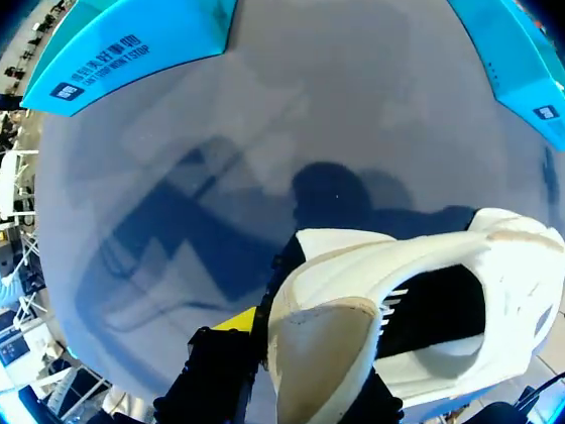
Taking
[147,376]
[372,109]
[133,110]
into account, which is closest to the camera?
[372,109]

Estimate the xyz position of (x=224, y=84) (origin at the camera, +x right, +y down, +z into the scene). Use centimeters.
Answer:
(-6.5, -14.7, 20.6)

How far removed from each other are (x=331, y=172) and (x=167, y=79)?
0.786ft

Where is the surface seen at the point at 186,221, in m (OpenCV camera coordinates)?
(-0.106, 0.009, 0.219)

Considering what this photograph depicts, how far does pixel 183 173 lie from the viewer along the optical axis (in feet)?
0.709

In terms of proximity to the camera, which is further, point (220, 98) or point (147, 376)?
point (147, 376)

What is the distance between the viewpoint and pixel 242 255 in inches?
8.49

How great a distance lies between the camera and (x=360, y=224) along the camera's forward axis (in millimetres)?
203

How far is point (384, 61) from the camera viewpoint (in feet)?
0.615

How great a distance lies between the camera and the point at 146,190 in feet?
0.728

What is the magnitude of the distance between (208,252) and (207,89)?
0.617 feet

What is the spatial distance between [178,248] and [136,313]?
0.146m

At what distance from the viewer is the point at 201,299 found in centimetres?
22.4

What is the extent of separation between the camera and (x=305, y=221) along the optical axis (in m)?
0.208

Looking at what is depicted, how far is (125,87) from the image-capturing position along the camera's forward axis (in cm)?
21.6

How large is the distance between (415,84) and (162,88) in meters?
0.313

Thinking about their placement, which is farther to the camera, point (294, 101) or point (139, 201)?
point (139, 201)

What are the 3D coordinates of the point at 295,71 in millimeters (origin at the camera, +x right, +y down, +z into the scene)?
(14, -156, 198)

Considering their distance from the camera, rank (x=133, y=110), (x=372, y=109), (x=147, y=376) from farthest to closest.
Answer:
(x=147, y=376)
(x=133, y=110)
(x=372, y=109)

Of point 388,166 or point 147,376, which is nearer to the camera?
point 388,166

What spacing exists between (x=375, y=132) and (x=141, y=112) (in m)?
0.287

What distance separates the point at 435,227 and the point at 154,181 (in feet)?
1.078

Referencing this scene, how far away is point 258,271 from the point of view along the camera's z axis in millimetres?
215
